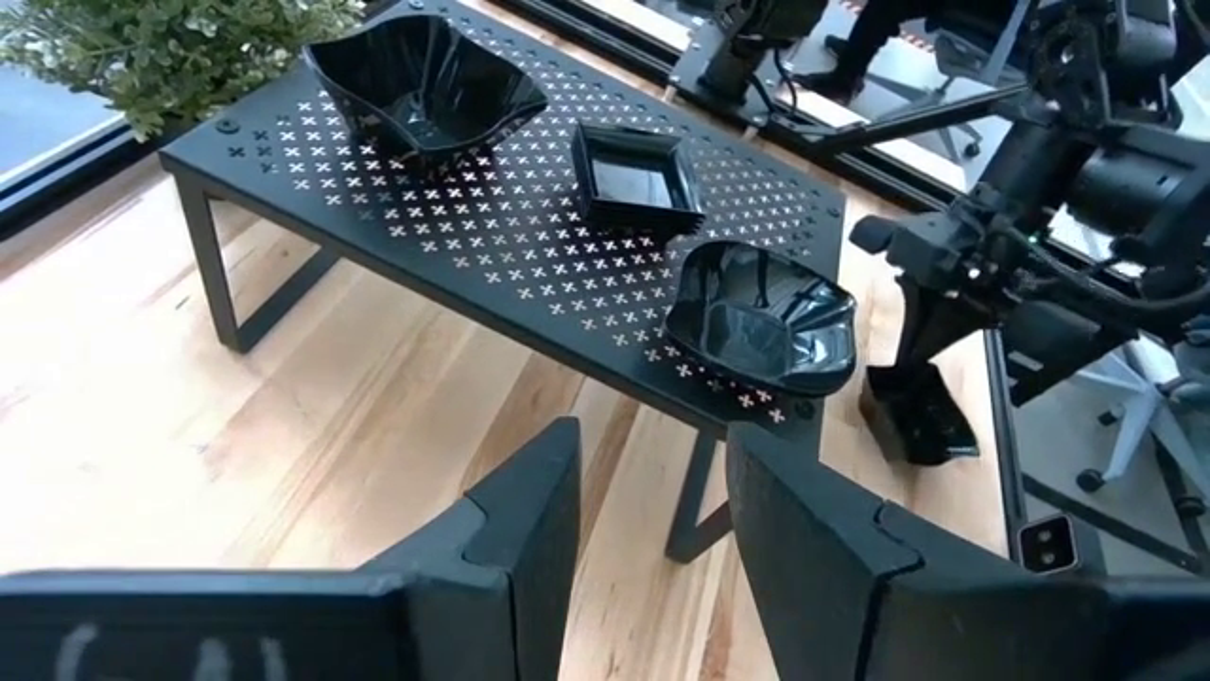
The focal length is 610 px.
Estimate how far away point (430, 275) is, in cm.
26.9
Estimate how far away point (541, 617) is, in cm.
7.0
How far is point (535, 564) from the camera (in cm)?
6.4
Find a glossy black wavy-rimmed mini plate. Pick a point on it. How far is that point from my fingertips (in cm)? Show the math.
Where the fingertips would meet: at (665, 453), depth ~ 11.0 cm
Glossy black wavy-rimmed mini plate: at (759, 320), depth ~ 29.5 cm
Forward = object depth - fingertip depth = 29.5 - 11.0 = 18.5 cm
Right of the fingertips ~ 6.2 cm
Down from the fingertips ~ -3.1 cm
Distance = sqrt(forward**2 + right**2 + down**2) = sqrt(18.5**2 + 6.2**2 + (-3.1)**2) = 19.8 cm
